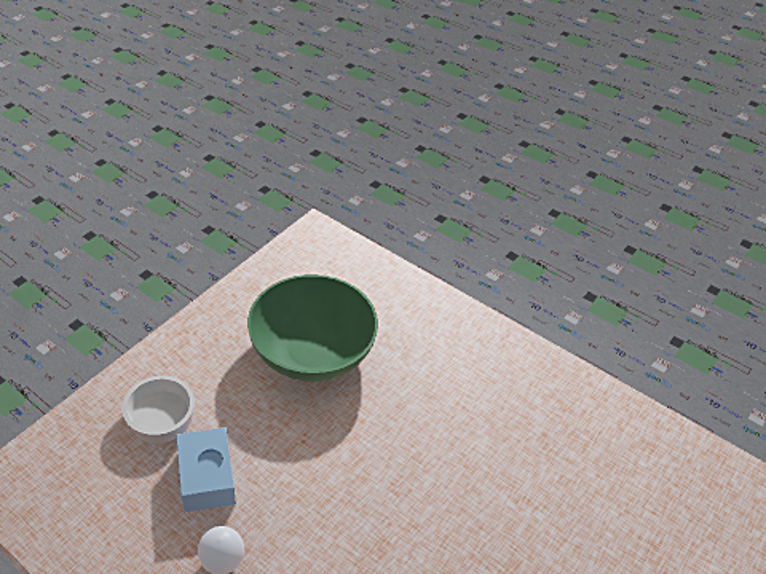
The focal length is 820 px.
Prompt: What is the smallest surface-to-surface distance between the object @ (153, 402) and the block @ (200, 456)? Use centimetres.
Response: about 1.0cm

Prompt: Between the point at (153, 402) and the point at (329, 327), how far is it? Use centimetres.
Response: about 20.6cm

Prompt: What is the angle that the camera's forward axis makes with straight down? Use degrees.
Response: about 44 deg

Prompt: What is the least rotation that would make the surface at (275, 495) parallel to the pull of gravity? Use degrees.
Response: about 90 deg

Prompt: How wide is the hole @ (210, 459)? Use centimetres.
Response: about 2.4cm

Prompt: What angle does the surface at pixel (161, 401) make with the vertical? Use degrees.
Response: about 89 deg

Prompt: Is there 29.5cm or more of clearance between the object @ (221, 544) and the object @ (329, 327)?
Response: no

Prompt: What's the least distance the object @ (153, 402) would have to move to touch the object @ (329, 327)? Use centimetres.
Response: about 7.5cm

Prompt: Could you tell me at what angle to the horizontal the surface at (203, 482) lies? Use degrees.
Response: about 0 deg

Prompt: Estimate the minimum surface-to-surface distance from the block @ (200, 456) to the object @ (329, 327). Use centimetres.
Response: about 7.8cm

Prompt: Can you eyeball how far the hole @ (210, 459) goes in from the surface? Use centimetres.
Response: about 0.6cm

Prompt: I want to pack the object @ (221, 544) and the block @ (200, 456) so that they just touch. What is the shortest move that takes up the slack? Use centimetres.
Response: about 3.3cm

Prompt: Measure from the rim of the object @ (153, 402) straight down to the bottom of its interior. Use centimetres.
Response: about 1.7cm

